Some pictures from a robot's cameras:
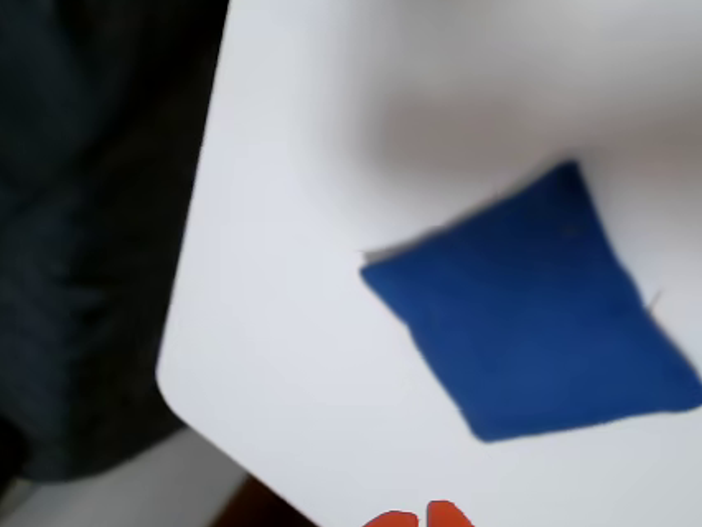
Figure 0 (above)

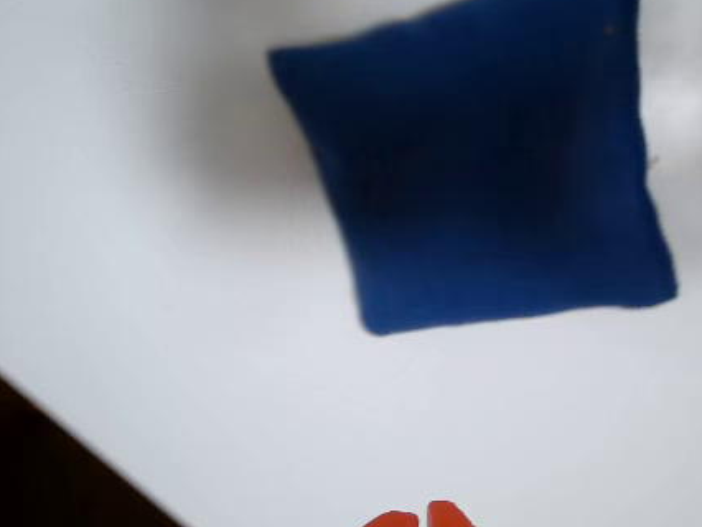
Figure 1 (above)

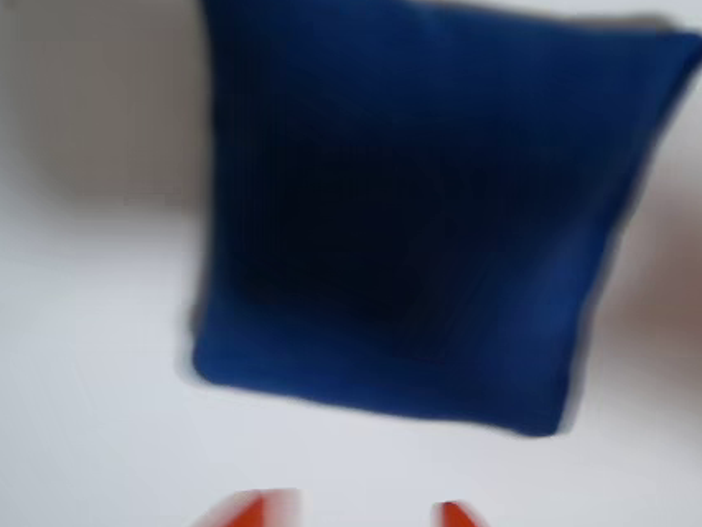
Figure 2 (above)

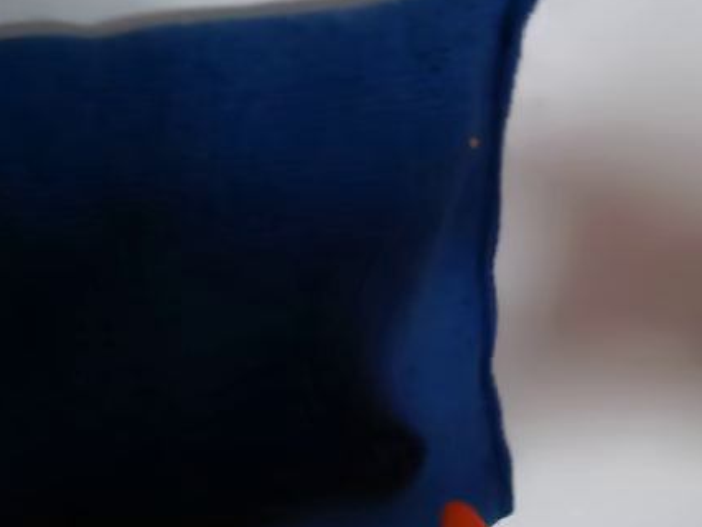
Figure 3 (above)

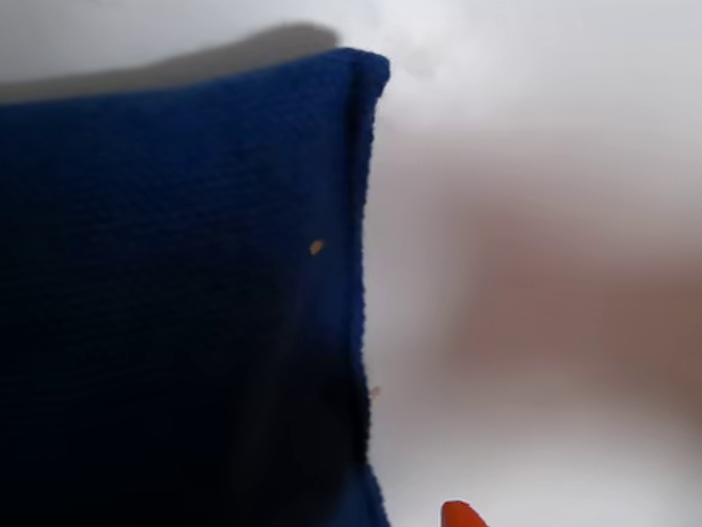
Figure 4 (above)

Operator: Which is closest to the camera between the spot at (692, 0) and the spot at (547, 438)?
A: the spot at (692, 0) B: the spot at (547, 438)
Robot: A: the spot at (692, 0)
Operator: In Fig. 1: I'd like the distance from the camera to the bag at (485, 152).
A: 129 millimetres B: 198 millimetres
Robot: B: 198 millimetres
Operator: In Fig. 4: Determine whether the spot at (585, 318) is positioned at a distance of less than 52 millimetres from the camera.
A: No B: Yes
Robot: A: No
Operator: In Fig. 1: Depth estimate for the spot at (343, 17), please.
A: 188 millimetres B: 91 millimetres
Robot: A: 188 millimetres
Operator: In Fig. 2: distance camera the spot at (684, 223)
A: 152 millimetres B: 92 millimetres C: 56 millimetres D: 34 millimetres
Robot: A: 152 millimetres
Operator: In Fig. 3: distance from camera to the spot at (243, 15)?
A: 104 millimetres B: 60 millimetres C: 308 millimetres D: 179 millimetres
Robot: A: 104 millimetres
